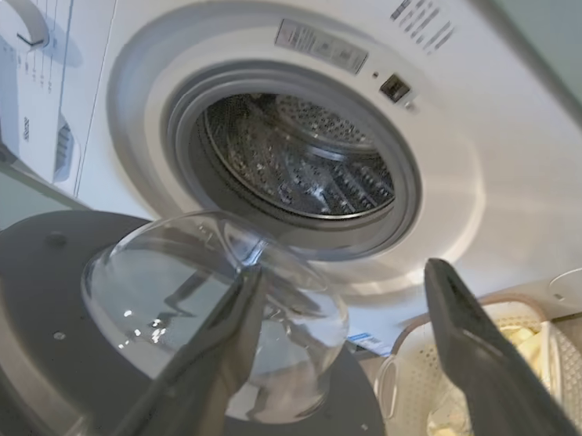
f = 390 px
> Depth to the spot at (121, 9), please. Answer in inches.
Approximately 13.8 inches.
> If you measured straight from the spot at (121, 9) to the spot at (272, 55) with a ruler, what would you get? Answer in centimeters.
Roughly 13.5 centimeters.
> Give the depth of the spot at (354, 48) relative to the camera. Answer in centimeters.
I'd say 32.3 centimeters.
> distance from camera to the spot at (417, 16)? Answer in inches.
Depth: 10.6 inches.
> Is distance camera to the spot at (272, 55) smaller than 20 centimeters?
no
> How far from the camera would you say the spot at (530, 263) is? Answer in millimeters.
447 millimeters or so.
